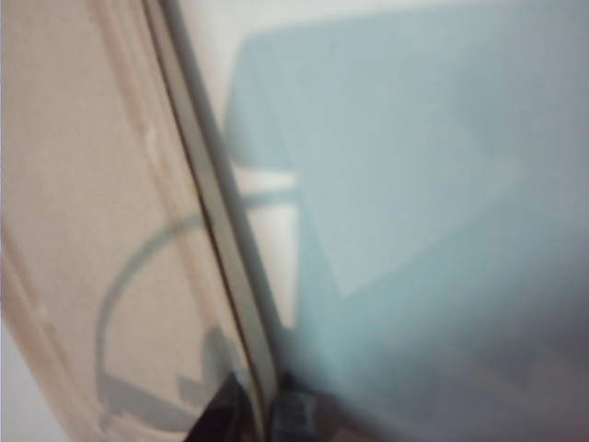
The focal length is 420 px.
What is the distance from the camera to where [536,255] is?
64mm

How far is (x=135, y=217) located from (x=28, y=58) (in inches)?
2.04

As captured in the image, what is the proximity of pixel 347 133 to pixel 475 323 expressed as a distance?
0.129 ft

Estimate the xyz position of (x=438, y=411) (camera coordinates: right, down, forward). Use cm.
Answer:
(2.6, 3.6, 8.0)

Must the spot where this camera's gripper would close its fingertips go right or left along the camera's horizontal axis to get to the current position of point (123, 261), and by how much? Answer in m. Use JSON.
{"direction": "left", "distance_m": 0.041}

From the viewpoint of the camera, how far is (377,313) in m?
0.08

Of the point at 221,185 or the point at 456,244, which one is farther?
the point at 221,185

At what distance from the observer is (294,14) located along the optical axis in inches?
2.83

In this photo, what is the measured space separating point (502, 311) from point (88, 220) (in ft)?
0.35

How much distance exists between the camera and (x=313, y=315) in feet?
0.29

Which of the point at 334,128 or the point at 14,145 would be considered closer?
the point at 334,128

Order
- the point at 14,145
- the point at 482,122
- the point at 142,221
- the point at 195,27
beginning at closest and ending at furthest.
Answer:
the point at 482,122, the point at 195,27, the point at 142,221, the point at 14,145

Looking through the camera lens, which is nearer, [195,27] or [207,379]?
[195,27]

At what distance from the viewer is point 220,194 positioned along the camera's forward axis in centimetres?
9.4

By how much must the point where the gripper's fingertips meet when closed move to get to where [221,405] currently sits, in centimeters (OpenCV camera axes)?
(-0.7, -0.1, -1.2)

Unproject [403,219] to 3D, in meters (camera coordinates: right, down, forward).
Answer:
(0.018, 0.000, 0.072)

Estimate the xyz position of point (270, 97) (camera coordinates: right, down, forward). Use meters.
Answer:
(-0.006, -0.024, 0.079)

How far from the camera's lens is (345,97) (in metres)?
0.07

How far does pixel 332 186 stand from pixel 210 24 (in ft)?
0.13

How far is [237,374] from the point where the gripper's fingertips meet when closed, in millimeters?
10

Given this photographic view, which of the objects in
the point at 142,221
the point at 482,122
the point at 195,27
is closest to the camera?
the point at 482,122

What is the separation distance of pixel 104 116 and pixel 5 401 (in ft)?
0.57

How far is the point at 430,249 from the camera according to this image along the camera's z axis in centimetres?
7.2

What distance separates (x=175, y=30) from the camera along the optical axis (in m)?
0.09

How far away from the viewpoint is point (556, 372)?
0.220 feet

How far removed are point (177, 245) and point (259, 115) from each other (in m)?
0.04

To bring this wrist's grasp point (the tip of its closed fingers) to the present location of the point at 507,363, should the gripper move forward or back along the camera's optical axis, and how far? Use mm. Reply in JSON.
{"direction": "back", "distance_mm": 24}
